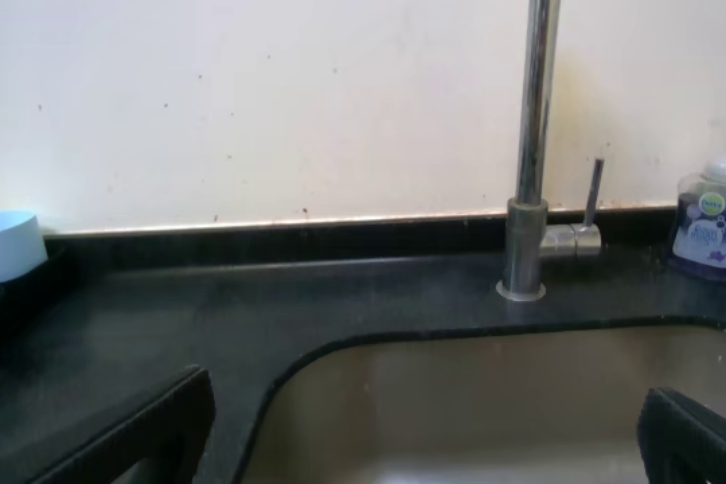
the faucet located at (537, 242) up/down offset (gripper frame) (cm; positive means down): 13.2
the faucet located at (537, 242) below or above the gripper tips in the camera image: above
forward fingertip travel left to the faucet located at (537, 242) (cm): 32.7
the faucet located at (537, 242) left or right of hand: right
